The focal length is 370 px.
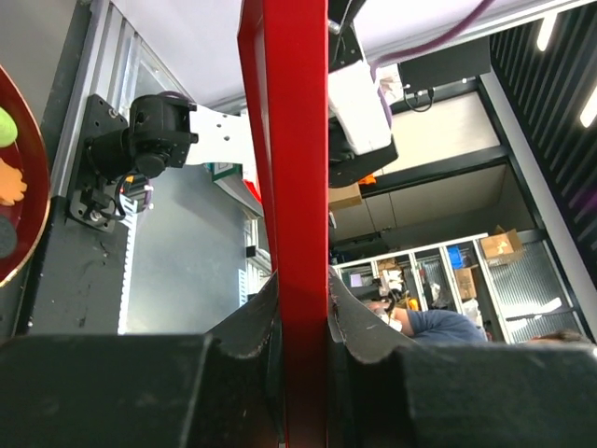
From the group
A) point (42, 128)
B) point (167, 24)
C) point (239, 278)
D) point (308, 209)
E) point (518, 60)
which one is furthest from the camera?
point (518, 60)

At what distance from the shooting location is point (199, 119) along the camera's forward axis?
462 millimetres

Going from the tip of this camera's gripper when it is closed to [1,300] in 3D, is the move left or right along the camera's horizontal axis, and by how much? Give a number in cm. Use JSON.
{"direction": "left", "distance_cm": 29.4}

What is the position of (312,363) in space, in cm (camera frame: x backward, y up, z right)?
(-9.5, -3.6, 0.3)

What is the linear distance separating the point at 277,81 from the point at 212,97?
0.840m

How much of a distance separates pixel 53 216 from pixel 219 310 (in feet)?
1.247

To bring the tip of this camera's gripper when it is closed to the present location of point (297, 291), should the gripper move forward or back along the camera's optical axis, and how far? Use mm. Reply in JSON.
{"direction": "back", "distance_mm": 61}

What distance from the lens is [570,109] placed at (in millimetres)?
3179

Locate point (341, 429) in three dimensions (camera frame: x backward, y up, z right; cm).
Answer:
(-6.7, -3.8, 0.7)

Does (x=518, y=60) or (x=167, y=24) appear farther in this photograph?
(x=518, y=60)

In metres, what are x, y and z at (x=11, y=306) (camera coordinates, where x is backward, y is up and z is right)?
(-0.362, -0.082, -0.293)

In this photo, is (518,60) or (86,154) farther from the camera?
(518,60)

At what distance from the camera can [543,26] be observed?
10.595 feet

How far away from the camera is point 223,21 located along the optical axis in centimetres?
66.7

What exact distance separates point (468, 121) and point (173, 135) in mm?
4203

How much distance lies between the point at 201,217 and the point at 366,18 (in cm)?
49.8

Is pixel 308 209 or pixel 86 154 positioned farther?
pixel 86 154

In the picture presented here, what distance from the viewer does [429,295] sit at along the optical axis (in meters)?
3.496

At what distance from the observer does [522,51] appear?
12.031ft

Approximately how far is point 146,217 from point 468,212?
422.6cm

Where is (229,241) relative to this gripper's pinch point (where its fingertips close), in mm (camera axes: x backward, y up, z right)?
(-692, -19, -170)

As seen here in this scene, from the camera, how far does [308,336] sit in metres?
0.092

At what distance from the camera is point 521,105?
3868mm

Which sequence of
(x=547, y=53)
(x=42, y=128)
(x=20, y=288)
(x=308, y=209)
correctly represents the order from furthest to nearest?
(x=547, y=53)
(x=42, y=128)
(x=20, y=288)
(x=308, y=209)

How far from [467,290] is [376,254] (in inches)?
44.22

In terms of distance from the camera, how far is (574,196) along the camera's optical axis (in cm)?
339.5

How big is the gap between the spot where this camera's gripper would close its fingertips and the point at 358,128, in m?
0.331
